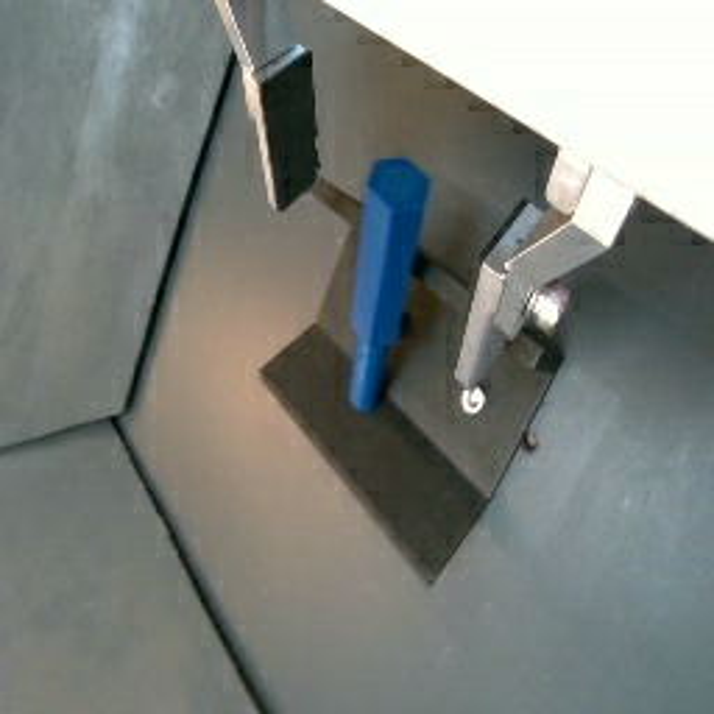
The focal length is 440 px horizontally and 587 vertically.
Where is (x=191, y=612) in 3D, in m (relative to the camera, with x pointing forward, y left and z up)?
(0.302, 0.111, -0.134)

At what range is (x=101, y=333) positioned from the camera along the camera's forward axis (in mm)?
352

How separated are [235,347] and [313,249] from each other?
0.081 meters

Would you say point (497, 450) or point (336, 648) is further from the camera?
point (336, 648)

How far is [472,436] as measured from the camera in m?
0.200

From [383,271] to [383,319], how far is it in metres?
0.020

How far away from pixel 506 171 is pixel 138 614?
31.6 cm

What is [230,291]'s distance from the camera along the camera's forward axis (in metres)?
0.308

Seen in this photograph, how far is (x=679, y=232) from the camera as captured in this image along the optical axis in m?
0.164

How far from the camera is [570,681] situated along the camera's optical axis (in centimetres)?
18.0

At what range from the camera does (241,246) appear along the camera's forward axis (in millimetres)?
303

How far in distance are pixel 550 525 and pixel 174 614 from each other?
0.252 m

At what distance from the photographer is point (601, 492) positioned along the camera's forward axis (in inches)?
6.93

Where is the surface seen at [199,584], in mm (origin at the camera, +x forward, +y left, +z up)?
(317, 110, -125)

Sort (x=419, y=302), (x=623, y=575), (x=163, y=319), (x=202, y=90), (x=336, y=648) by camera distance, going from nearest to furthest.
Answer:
(x=623, y=575) → (x=419, y=302) → (x=336, y=648) → (x=202, y=90) → (x=163, y=319)

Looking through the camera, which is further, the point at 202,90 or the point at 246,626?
the point at 202,90

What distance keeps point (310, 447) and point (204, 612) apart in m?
0.128

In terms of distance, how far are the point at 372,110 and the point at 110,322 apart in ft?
0.807

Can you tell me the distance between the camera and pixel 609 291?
177 mm

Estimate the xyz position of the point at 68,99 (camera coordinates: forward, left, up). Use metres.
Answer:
(0.308, 0.201, 0.138)

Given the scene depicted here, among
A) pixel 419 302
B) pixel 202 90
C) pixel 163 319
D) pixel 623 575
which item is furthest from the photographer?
pixel 163 319

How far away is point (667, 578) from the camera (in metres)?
0.163

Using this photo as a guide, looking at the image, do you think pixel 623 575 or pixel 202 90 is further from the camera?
pixel 202 90
